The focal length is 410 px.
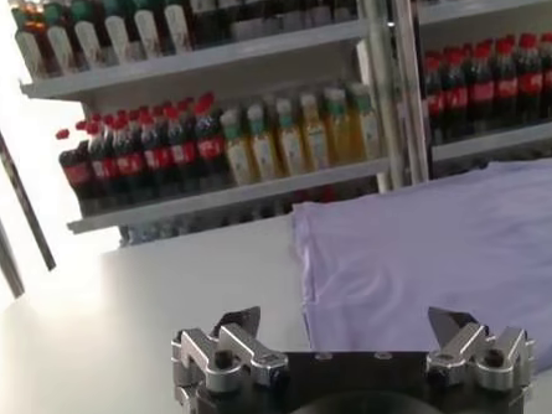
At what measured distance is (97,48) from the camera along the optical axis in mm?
1082

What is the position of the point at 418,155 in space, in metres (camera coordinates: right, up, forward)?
(0.359, 0.129, 0.995)

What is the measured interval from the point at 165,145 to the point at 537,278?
97.6cm

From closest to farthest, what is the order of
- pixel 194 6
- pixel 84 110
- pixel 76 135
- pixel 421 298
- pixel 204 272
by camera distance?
pixel 421 298 < pixel 204 272 < pixel 194 6 < pixel 76 135 < pixel 84 110

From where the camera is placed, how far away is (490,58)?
1.078 meters

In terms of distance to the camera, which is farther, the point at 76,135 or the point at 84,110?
the point at 84,110

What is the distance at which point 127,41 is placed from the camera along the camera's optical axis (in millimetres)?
1076

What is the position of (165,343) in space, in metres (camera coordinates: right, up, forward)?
(-0.094, -0.119, 0.363)

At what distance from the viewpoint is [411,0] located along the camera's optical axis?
0.915 meters

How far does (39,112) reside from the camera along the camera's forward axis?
1.618 m

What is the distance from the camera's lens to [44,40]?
1088 millimetres

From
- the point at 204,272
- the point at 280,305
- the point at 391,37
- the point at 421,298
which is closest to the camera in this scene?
the point at 421,298

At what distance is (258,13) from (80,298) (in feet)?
2.779

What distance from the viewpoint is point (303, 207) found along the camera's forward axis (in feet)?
1.996

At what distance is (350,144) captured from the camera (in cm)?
112.1

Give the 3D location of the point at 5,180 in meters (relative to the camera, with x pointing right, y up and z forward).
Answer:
(-1.124, 0.110, 1.837)

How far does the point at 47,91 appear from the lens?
110.0cm

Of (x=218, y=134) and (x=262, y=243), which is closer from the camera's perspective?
(x=262, y=243)

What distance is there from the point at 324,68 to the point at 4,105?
1.266 meters

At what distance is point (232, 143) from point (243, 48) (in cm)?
23.9

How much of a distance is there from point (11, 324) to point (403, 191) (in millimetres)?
504

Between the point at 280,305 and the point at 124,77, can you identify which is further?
the point at 124,77

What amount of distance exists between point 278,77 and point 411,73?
554 mm
